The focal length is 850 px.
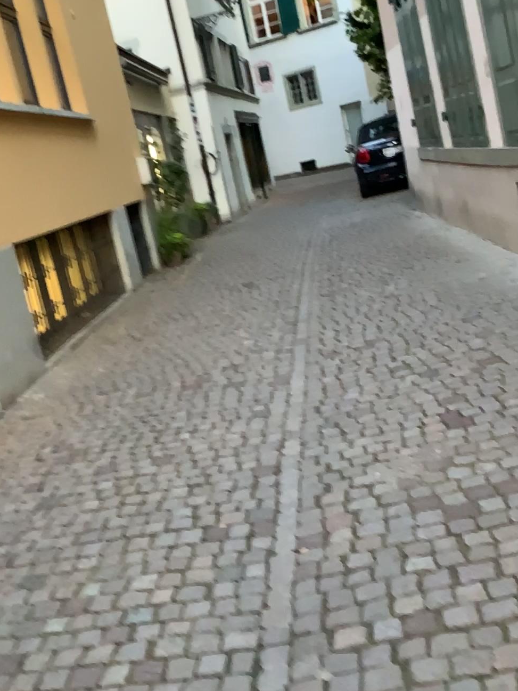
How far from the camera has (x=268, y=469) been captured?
372 cm

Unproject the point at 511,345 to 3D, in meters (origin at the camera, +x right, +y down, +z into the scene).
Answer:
(1.34, -0.01, 4.59)

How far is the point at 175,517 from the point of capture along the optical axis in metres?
3.40

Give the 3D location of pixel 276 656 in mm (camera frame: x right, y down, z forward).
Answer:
(45, 841, 2385)

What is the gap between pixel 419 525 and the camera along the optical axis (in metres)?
2.91

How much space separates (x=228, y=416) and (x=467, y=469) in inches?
63.1

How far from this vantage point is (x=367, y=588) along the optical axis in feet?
8.57

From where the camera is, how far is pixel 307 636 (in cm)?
244

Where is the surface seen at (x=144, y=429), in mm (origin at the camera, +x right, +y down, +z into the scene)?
(-612, 443, 4569)

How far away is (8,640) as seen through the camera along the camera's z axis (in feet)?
8.92

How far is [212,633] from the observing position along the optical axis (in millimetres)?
2560

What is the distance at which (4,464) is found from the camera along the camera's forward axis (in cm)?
443

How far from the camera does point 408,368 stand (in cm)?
462
